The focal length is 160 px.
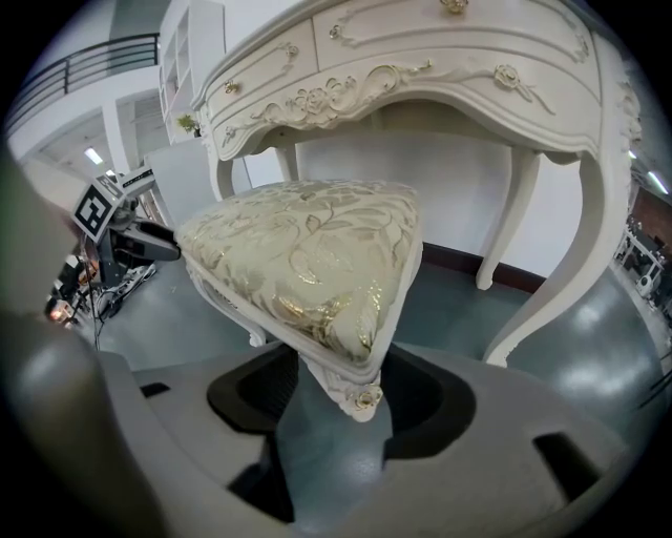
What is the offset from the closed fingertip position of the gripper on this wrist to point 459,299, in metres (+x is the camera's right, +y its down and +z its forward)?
(0.479, 0.087, 0.411)

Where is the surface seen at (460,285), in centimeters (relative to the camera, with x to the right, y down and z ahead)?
(51.5, 9.0, 56.4)

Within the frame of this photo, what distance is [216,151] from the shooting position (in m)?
0.35

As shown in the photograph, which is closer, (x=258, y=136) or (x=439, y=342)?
(x=258, y=136)

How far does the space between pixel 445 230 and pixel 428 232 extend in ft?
0.23

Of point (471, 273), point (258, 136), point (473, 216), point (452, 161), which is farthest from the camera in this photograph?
point (471, 273)

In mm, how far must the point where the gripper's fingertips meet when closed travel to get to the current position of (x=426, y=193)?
632

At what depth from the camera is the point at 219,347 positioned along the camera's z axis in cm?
47.2

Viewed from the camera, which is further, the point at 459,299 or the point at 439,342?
the point at 459,299

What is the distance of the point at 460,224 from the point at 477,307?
328mm

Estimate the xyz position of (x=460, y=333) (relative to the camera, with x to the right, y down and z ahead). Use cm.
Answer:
(41.2, 23.5, 42.7)

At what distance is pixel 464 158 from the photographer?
1.254ft

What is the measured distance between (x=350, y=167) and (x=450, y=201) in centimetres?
42.9

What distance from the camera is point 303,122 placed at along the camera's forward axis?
20.7 cm

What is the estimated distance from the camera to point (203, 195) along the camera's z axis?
754mm

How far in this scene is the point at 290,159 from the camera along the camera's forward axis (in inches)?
25.11

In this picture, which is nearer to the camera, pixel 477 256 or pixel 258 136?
pixel 258 136

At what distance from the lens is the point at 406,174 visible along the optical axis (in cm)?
52.5

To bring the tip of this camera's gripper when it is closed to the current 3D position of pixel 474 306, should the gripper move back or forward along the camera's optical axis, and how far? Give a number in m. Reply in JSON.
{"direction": "forward", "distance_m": 0.377}

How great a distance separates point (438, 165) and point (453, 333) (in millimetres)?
578

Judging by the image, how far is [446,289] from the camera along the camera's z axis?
0.56 metres

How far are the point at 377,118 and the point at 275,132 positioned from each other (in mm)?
421

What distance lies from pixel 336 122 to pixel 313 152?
553 millimetres

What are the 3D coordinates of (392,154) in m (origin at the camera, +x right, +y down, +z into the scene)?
(0.203, -0.406, 0.505)

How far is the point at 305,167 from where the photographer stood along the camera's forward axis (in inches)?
28.32

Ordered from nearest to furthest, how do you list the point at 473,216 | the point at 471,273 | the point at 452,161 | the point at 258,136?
the point at 258,136, the point at 452,161, the point at 473,216, the point at 471,273

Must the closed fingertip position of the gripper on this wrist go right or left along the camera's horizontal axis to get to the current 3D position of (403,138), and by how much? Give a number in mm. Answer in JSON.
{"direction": "right", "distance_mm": 239}
